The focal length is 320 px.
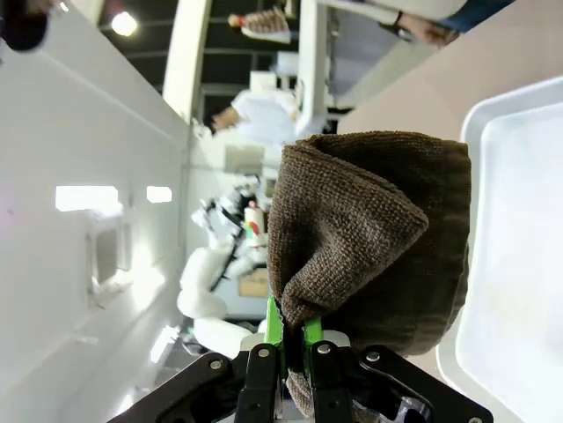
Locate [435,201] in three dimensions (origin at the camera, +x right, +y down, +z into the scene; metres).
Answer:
(0.067, -0.008, 0.123)

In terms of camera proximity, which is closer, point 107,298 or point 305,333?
point 305,333

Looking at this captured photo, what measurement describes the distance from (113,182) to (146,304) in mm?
1529

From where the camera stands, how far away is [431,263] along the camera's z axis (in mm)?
130

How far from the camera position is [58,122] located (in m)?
1.929

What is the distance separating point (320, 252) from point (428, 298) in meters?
0.061

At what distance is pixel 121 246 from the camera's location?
9.837ft

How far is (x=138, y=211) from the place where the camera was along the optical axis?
10.960ft

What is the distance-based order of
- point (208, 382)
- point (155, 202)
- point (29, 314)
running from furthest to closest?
point (155, 202)
point (29, 314)
point (208, 382)

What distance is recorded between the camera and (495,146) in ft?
0.978

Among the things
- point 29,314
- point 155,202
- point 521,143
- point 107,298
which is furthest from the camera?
point 155,202

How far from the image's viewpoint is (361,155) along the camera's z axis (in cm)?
12.1

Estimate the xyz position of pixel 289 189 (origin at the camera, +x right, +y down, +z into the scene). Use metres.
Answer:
(0.005, -0.012, 0.119)

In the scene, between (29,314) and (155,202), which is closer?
(29,314)

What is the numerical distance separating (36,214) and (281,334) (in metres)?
2.330

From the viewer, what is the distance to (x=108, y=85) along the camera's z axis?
2.551 metres

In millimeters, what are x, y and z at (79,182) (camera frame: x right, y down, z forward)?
(-1597, -315, 2281)

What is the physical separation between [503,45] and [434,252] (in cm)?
30.8

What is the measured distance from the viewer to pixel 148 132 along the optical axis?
348.0cm

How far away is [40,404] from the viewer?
152.6 cm

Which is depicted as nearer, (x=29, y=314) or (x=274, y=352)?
(x=274, y=352)

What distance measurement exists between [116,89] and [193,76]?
85.68 inches
